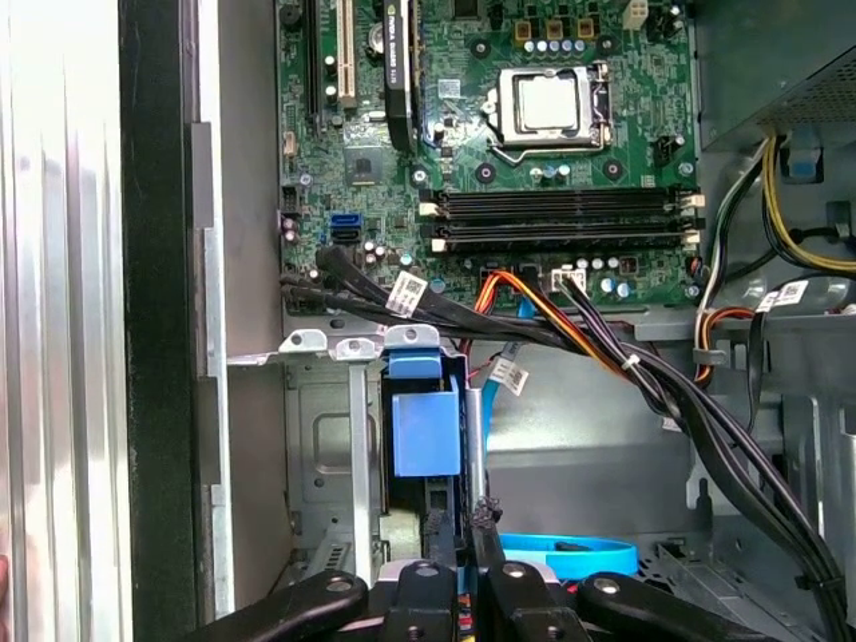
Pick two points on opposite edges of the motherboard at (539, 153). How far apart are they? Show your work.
Real span ≈ 24.5 cm
Edge pixels: (281, 153), (694, 153)
Apparent span = 694 - 281 = 413 px
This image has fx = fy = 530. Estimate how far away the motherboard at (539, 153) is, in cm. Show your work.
Distance = focal length × real span / apparent span = 530 × 24.5 / 413 = 31.4 cm
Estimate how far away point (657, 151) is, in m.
0.309
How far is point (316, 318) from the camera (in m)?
0.317
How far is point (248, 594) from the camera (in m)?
0.221
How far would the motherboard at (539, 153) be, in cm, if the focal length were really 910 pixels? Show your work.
Distance = focal length × real span / apparent span = 910 × 24.5 / 413 = 54.0 cm
